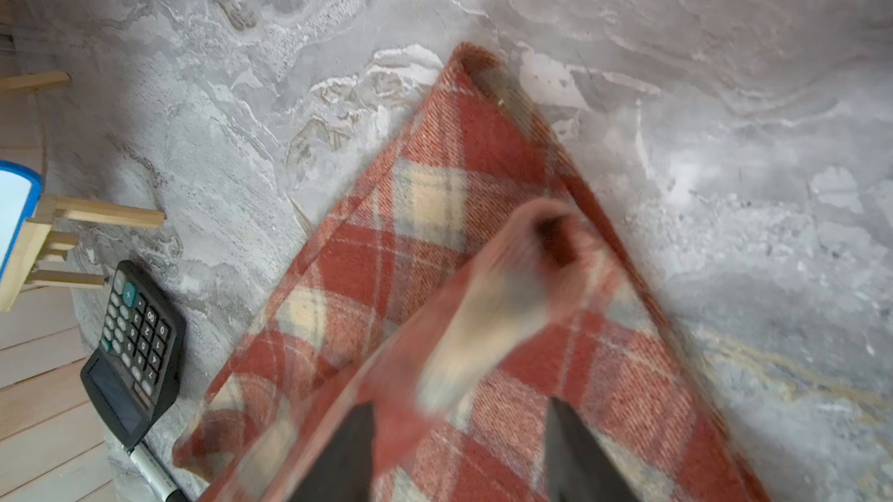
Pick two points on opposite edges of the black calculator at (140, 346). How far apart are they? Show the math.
Physical size ~ 15.3 cm
Edge pixels: (113, 434), (159, 287)
Apparent size = sqrt((159 - 113)**2 + (434 - 287)**2) = 154 px
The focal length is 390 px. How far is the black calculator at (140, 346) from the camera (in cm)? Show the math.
Depth = focal length * physical size / apparent size = 390 * 15.3 / 154 = 38.7 cm
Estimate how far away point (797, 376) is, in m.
0.148
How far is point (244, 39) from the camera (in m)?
0.274
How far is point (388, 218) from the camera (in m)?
0.208
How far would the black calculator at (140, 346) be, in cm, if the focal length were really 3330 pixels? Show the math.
Depth = focal length * physical size / apparent size = 3330 * 15.3 / 154 = 330.8 cm
